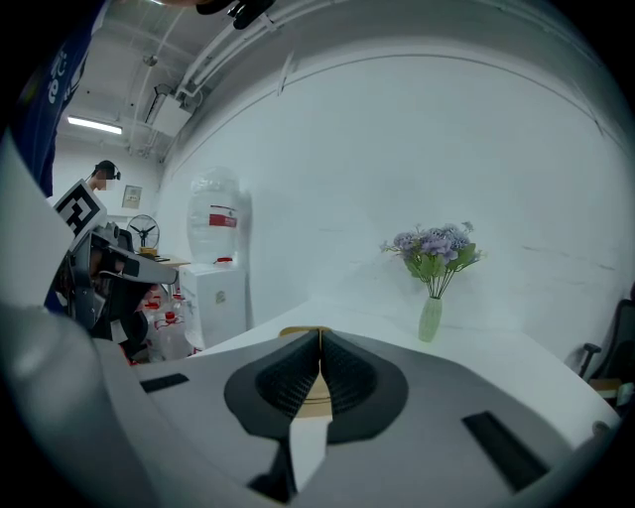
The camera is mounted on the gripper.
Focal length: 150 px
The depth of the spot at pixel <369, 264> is 53.8 cm.
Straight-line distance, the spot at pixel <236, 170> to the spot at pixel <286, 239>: 71.3 cm.
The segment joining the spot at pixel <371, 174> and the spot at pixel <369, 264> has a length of 35.2 cm.
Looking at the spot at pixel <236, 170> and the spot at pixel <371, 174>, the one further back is the spot at pixel <236, 170>.
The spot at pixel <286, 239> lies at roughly 69.8 cm from the camera.
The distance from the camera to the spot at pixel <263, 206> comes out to 76.4 cm.
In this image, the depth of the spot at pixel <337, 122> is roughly 57.2 cm.
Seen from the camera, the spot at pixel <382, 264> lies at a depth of 51.7 cm.
